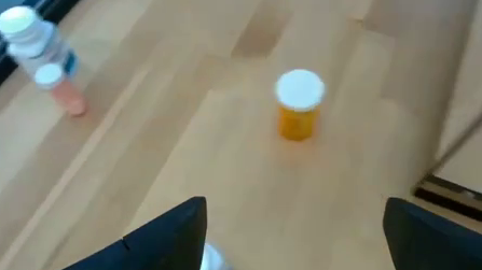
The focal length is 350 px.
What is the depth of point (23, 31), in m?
0.35
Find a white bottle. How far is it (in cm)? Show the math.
Position in the image: (38, 47)
Edges: (17, 62), (56, 27)
Apparent span = √((56 - 17)² + (62 - 27)²) = 52 px
Real span ≈ 5.5 cm
Distance from the camera = focal length · real span / apparent span = 350 · 5.5 / 52 = 37.0 cm
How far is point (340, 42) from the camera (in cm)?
44.0
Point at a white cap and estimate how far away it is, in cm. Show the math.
Position in the image: (299, 89)
Edges: (275, 90), (324, 90)
Apparent span = 324 - 275 = 49 px
Real span ≈ 4.5 cm
Distance from the camera = focal length · real span / apparent span = 350 · 4.5 / 49 = 32.1 cm
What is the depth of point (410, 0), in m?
0.47
